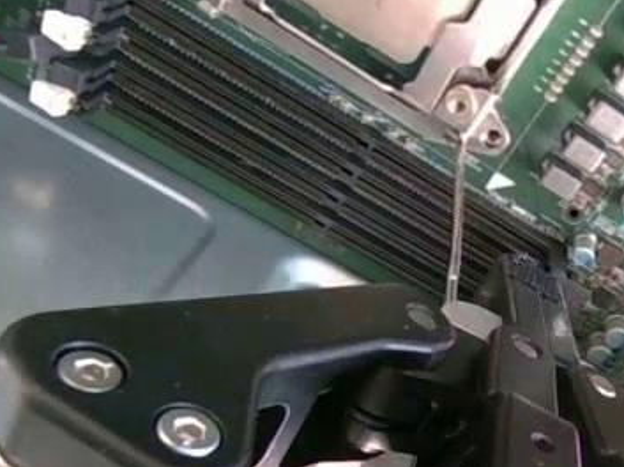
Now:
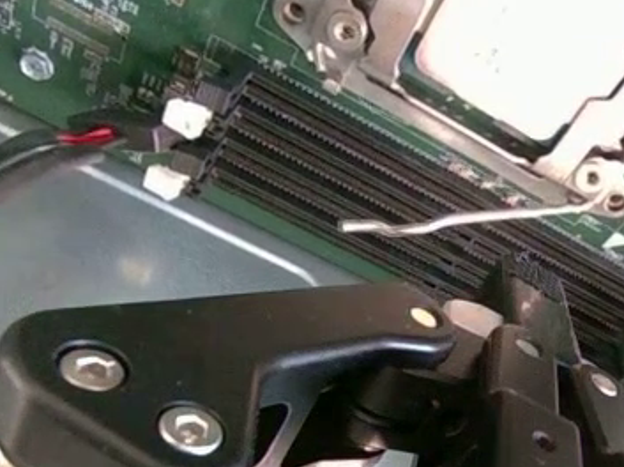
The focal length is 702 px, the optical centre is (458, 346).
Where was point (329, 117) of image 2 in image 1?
[210, 42]
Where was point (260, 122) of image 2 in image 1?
[145, 46]
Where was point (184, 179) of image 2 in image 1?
[70, 96]
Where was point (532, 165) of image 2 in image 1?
[401, 93]
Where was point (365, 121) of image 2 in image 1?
[246, 49]
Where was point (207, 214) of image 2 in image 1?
[105, 145]
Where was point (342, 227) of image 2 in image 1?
[230, 159]
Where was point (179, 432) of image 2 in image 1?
on the gripper
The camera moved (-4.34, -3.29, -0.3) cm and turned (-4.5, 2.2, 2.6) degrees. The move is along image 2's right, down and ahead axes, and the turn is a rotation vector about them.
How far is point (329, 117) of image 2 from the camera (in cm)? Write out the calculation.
In image 1: (210, 42)
Lens distortion: small
Corrected for the turn = (210, 42) rotated by (4.5, -2.2, -2.6) degrees = (153, -18)
Shift in x = 153 - 329 = -176 px
Pixels from centre = 153 - 458 = -305 px
Depth = (focal length * move right - pixels from centre * move ahead) / shift = (702 * (-4.34) - (-305) * (-0.3)) / (-176) = (-3046.68 - 91.5) / (-176) = -3138.18 / (-176) = 17.8 cm
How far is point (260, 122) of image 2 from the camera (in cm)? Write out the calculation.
In image 1: (145, 46)
Lens distortion: small
Corrected for the turn = (145, 46) rotated by (4.5, -2.2, -2.6) degrees = (84, -12)
Shift in x = 84 - 260 = -176 px
Pixels from centre = 84 - 458 = -374 px
Depth = (focal length * move right - pixels from centre * move ahead) / shift = (702 * (-4.34) - (-374) * (-0.3)) / (-176) = (-3046.68 - 112.2) / (-176) = -3158.88 / (-176) = 17.9 cm
